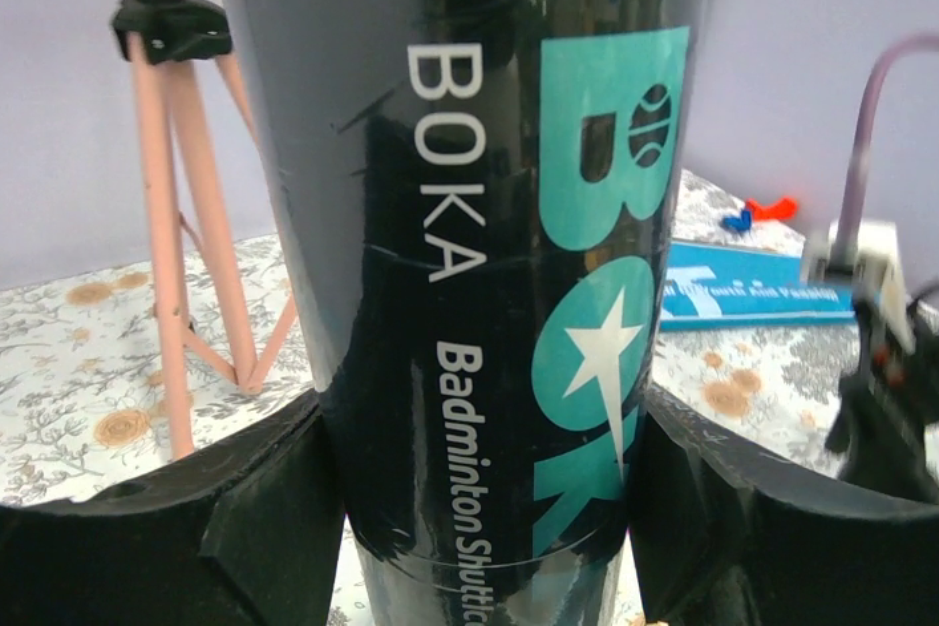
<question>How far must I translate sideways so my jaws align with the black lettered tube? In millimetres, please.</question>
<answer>2 mm to the left</answer>
